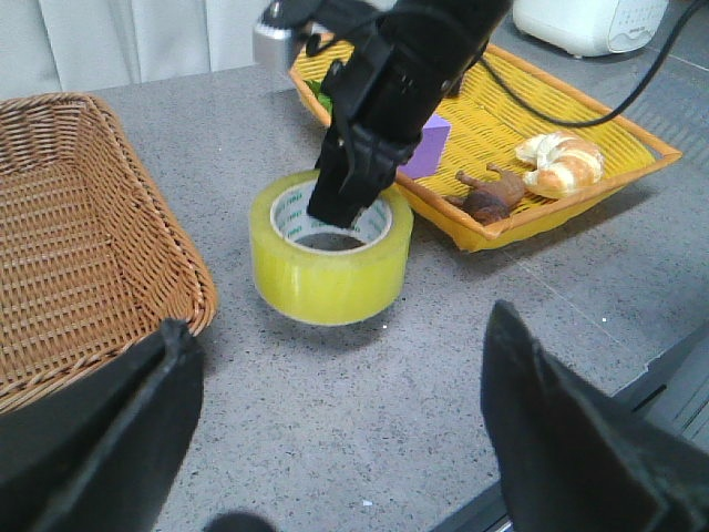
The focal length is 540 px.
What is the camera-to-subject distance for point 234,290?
436mm

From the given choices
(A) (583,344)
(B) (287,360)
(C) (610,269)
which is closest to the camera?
(B) (287,360)

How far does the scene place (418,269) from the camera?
47.4 cm

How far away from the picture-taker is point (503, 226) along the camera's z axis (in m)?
0.413

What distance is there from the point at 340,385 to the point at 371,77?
8.06 inches

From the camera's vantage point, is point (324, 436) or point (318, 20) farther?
point (324, 436)

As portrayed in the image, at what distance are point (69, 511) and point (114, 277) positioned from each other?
0.383 m

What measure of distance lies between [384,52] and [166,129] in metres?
0.395

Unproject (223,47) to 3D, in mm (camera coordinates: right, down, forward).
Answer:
(-181, -266, 747)

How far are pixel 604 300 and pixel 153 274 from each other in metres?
0.365

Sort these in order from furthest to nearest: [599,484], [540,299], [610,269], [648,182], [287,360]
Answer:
1. [648,182]
2. [610,269]
3. [540,299]
4. [287,360]
5. [599,484]

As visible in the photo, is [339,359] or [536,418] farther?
[339,359]

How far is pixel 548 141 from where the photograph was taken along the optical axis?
576 millimetres

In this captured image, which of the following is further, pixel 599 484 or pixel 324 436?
pixel 324 436

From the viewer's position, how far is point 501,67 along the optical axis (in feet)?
2.300

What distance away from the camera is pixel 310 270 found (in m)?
0.328

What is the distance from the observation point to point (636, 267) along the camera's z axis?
50.2 cm

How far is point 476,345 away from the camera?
0.414m

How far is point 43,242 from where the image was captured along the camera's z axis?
17.35 inches

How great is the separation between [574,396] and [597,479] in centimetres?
1.2

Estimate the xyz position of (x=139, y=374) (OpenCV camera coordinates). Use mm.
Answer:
(-34, 21, 86)

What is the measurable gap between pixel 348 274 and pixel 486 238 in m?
0.132

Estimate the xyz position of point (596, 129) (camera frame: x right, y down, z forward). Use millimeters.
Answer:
(269, -125, 610)
